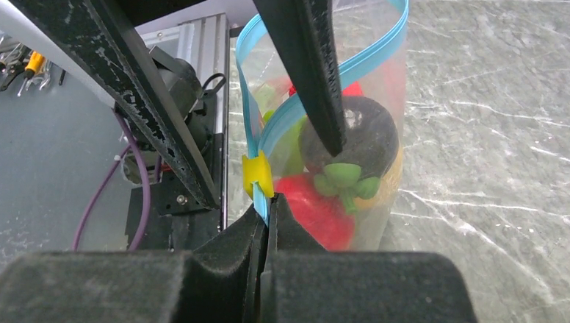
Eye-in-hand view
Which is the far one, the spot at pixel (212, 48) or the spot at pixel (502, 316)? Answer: spot at pixel (212, 48)
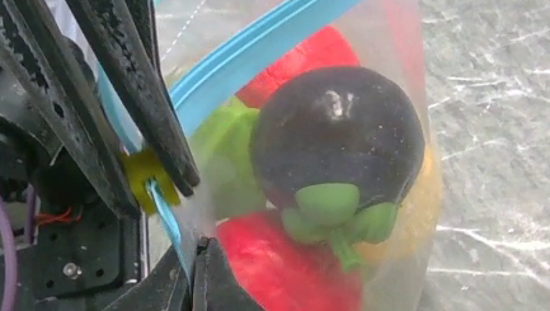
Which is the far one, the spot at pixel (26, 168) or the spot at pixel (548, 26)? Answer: spot at pixel (548, 26)
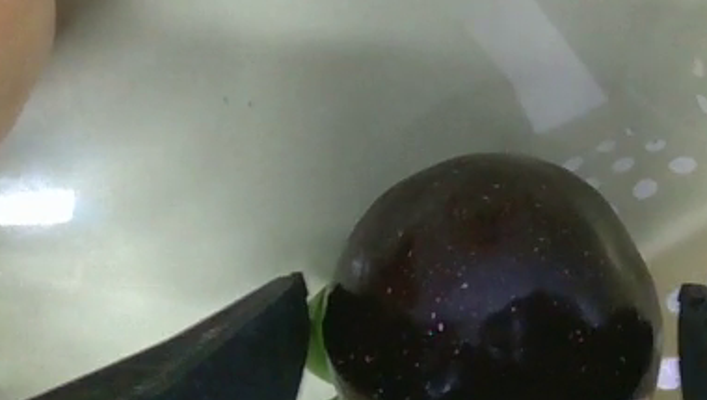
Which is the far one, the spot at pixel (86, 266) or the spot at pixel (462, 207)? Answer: spot at pixel (86, 266)
